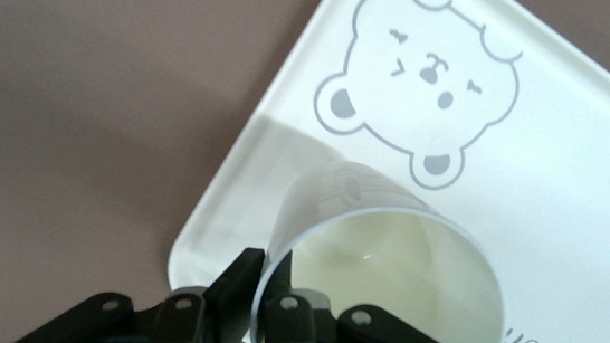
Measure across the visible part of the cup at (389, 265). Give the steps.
Actual span ≈ 7.1 cm
Opposite edges: (264, 269), (491, 263)
Span in the image = √((491 - 264)² + (269 - 263)²) = 227 px
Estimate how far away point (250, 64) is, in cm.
21.4
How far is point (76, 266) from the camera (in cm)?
21.8
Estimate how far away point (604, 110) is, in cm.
23.8
